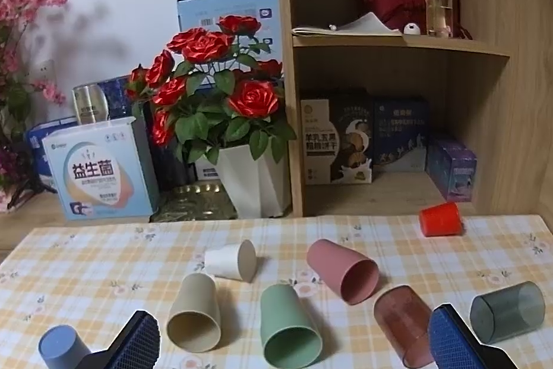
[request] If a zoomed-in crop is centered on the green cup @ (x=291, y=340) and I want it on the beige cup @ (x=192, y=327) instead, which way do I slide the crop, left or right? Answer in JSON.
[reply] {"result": "left"}
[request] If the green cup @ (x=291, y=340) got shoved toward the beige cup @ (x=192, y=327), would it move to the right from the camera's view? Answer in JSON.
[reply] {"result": "no"}
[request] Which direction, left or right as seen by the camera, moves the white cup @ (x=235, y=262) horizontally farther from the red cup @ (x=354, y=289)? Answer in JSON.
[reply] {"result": "left"}
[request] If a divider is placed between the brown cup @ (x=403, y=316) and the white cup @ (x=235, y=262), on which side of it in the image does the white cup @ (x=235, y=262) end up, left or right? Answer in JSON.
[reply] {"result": "left"}
